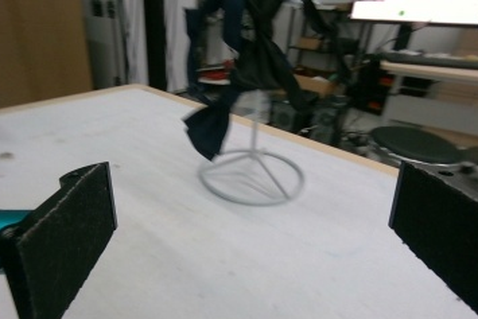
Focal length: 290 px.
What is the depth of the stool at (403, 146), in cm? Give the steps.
True span ≈ 30.2 cm
Endpoints: (370, 145), (456, 148)
Apparent span = √((456 - 370)² + (148 - 145)²) = 86 px
Depth = focal length · true span / apparent span = 290 · 30.2 / 86 = 101.8 cm
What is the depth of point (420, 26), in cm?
144.1
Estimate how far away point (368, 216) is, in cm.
32.3
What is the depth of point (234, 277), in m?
0.242
